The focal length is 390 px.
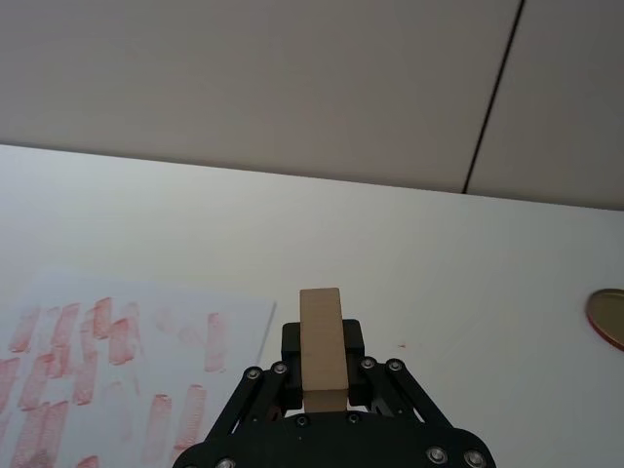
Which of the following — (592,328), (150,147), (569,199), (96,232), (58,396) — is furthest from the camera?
(150,147)

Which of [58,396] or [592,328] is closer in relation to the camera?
[58,396]

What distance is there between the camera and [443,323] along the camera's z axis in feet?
0.995

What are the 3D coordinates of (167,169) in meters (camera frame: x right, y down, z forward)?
(-0.175, -0.079, 0.465)

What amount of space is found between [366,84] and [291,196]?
0.138 metres

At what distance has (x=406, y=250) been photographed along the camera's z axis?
1.184ft

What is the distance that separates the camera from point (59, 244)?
1.206ft

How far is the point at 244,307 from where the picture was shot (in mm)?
315

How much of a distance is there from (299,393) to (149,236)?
0.926 feet

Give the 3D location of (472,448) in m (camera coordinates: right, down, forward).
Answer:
(0.044, 0.058, 0.103)

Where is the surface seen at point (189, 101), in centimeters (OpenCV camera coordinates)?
(-13.6, -14.9, 42.9)

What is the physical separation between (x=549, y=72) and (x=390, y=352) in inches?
11.09

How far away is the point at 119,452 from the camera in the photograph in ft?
0.769

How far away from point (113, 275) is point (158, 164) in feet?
0.604

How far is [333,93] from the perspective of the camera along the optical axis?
389mm

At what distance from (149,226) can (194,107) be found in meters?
0.146

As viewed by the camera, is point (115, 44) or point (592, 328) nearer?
point (592, 328)

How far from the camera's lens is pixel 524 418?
25.0 cm

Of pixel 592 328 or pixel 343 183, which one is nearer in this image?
pixel 592 328

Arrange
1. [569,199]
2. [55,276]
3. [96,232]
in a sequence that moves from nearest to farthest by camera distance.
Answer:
[55,276], [96,232], [569,199]

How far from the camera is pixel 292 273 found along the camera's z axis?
0.341m

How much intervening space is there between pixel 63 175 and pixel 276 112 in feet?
0.889

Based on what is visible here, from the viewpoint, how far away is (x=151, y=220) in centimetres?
39.4
